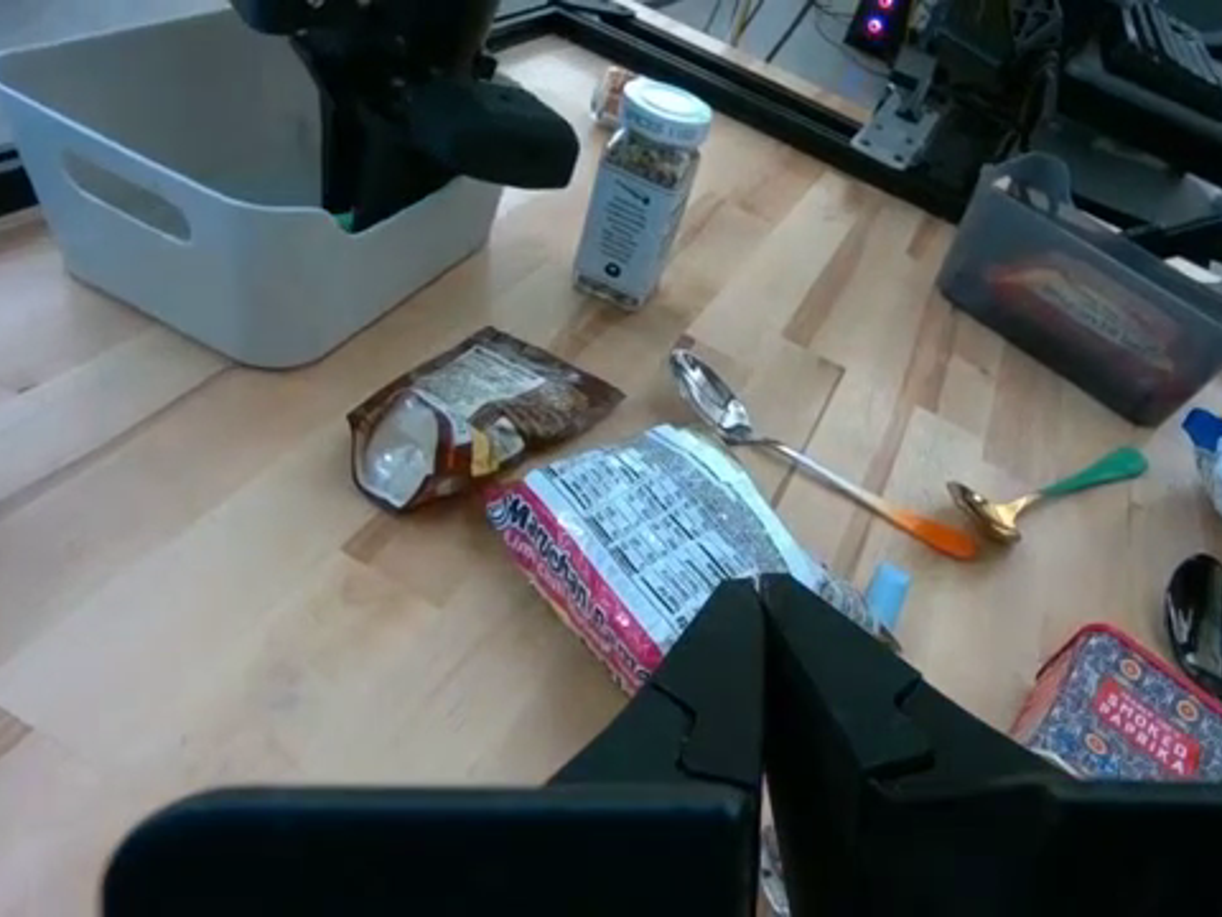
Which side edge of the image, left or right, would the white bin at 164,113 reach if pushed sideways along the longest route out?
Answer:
Right.
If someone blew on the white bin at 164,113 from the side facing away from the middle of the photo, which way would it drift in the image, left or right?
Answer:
Right.
